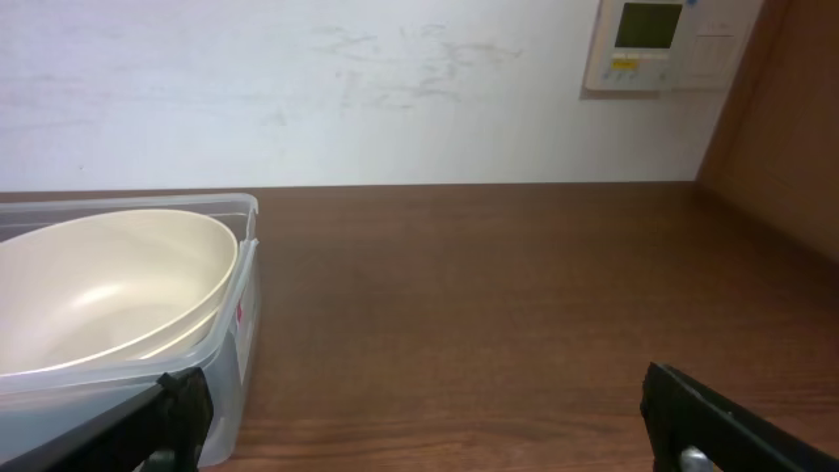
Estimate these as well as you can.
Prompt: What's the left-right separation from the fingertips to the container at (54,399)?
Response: 15.7 centimeters to the left

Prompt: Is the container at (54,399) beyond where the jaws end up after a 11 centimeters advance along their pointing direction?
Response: no

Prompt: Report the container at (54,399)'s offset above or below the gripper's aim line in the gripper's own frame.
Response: 7.0 centimeters down

